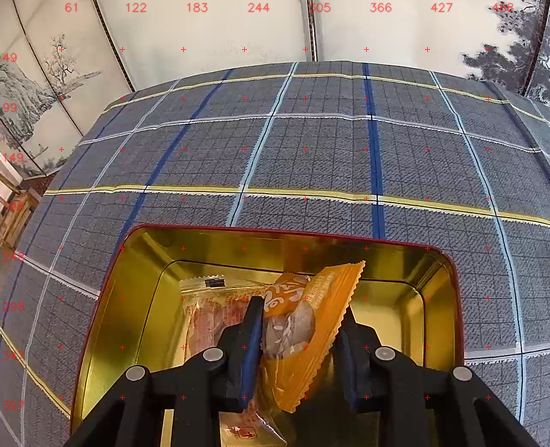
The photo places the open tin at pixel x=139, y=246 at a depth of 0.143 meters.
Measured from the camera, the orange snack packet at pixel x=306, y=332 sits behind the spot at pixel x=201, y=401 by 0.034 meters.
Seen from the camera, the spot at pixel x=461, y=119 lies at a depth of 0.228 meters.
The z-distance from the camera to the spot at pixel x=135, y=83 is 0.579 meters.
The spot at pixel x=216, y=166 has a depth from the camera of 0.235 meters.
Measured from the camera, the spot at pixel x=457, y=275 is 0.091 meters away.
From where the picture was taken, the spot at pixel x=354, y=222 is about 0.175 meters away.
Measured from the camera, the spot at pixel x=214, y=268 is 0.159 meters away.
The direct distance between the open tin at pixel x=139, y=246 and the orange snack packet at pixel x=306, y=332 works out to 0.111 meters.
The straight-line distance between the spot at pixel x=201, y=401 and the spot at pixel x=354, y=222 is 0.149 meters.
